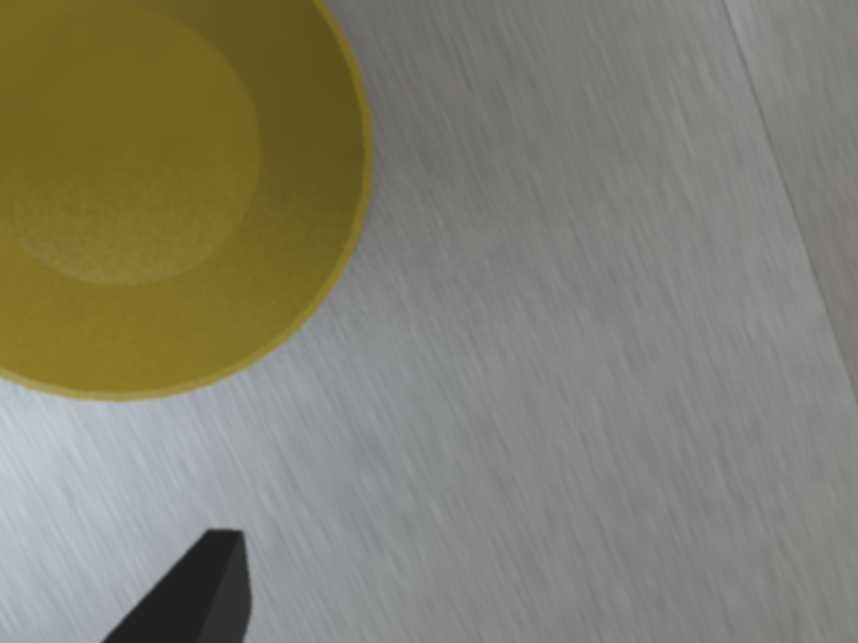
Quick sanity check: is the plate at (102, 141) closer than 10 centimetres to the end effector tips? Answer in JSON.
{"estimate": false}

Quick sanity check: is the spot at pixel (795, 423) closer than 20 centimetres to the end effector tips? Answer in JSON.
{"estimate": false}

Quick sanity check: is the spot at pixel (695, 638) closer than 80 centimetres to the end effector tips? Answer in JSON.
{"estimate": true}

